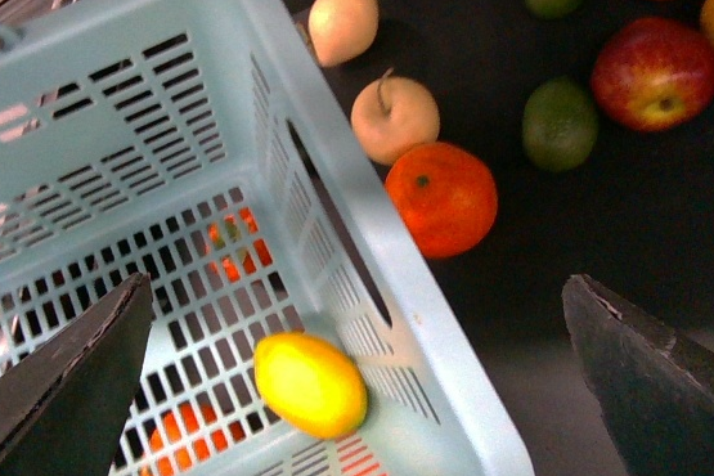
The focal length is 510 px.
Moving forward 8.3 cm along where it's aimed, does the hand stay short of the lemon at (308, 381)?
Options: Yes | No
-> Yes
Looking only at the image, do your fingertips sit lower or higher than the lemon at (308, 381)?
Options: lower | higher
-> higher
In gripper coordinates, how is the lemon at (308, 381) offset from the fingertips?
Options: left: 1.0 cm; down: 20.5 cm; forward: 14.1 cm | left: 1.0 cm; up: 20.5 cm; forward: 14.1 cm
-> left: 1.0 cm; down: 20.5 cm; forward: 14.1 cm
